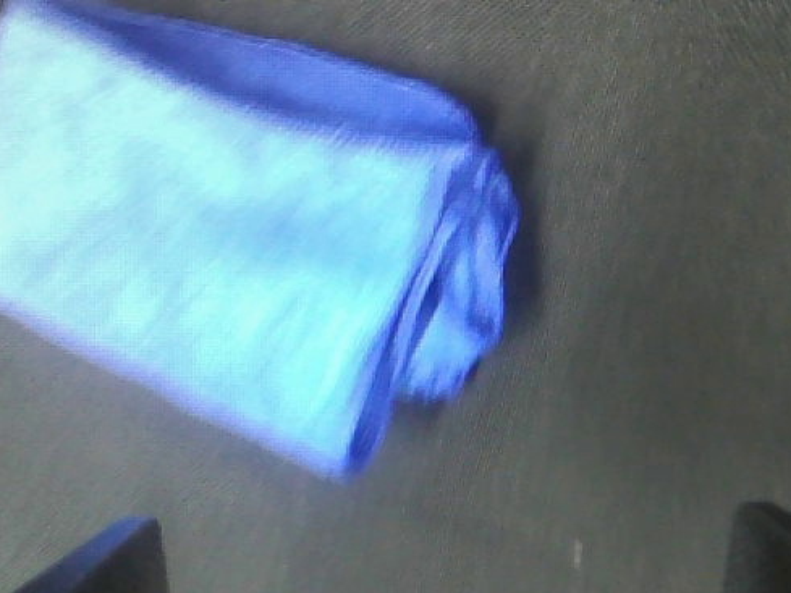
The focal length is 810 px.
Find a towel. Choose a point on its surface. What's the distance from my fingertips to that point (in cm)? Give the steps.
Where the fingertips would meet: pixel (440, 569), depth ≈ 12.0 cm
Towel: pixel (245, 228), depth ≈ 24.2 cm
Ahead = object depth − fingertip depth = 24.2 − 12.0 = 12.2 cm
Right of the fingertips ≈ -5.8 cm
Down from the fingertips ≈ -7.0 cm
Distance = √(ahead² + right² + down²) = √(12.2² + (-5.8)² + (-7.0)²) = 15.2 cm
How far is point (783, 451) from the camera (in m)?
0.239
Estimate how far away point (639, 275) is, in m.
0.245
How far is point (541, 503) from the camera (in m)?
0.263
